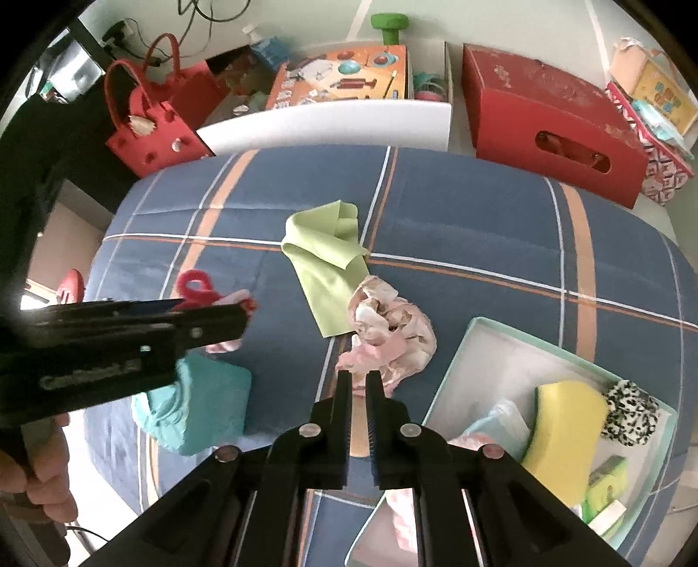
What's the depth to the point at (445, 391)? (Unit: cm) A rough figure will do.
The camera is 19 cm from the point at (445, 391).
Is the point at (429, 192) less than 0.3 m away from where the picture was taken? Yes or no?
Yes
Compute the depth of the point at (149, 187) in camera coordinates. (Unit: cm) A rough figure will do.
Somewhere near 37 cm.
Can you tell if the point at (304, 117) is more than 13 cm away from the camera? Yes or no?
Yes
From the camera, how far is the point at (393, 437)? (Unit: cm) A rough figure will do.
I'd say 8 cm.
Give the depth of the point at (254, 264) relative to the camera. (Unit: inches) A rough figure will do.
Close to 10 in.
